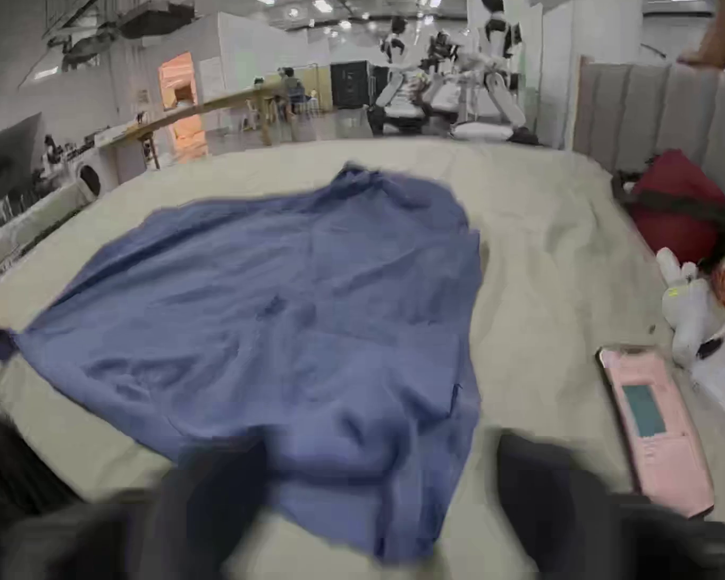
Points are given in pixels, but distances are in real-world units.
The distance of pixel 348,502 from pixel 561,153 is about 1070 mm.
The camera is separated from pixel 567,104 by 2212 mm.
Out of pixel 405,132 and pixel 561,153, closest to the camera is pixel 561,153.
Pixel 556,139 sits 2588 mm from the camera.
